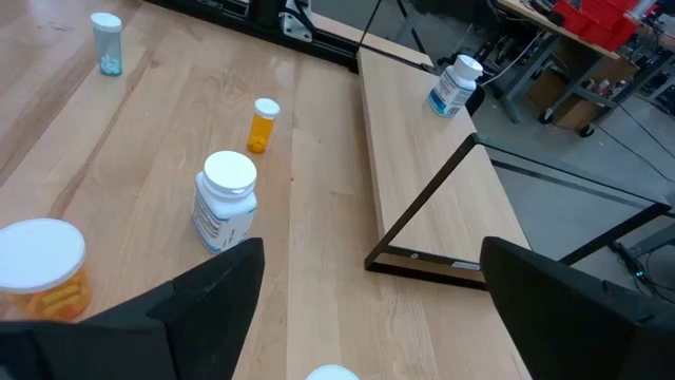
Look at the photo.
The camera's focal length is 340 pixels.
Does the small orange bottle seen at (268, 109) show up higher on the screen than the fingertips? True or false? True.
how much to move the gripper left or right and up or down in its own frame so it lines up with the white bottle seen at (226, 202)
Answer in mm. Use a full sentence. The sideways and vertical offset from the gripper's axis to the white bottle seen at (226, 202) is 95 mm left and 41 mm down.
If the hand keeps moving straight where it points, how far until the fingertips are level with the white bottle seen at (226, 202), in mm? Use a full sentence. Along the gripper's pointing direction, the white bottle seen at (226, 202) lies ahead of the fingertips by 140 mm.
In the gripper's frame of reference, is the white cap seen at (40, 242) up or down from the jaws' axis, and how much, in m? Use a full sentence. The up/down offset of the white cap seen at (40, 242) from the tool axis, in the gripper frame, is 0.039 m down.
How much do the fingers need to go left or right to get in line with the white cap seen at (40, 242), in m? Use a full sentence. Seen from the wrist camera, the white cap seen at (40, 242) is offset from the fingertips by 0.181 m left.
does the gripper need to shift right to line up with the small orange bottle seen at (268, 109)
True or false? false
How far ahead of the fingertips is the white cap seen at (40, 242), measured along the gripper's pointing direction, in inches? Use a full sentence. The along-axis distance from the fingertips to the white cap seen at (40, 242) works out to 2.9 in.
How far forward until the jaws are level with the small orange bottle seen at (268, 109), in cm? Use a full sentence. Projected onto the approach axis, the distance from the fingertips to the small orange bottle seen at (268, 109) comes to 26.6 cm.
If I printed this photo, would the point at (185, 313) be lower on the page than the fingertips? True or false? True.
